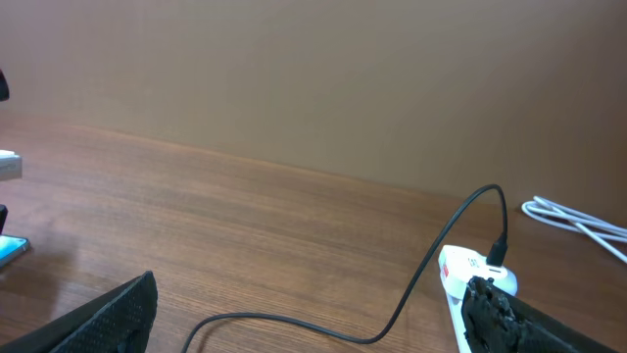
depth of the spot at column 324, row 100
Approximately 58 cm.

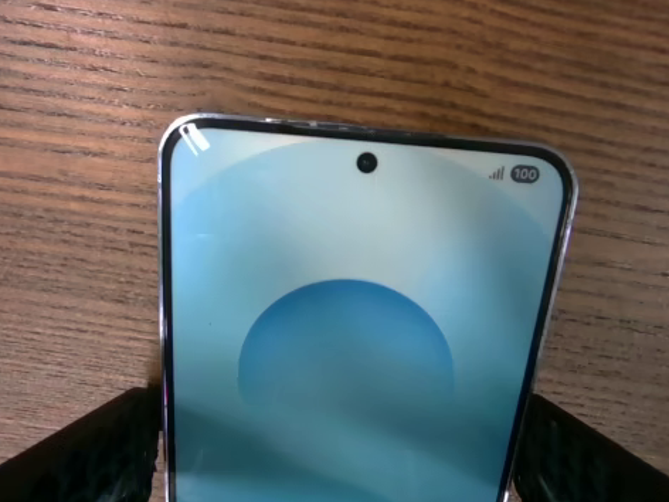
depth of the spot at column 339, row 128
Approximately 8 cm.

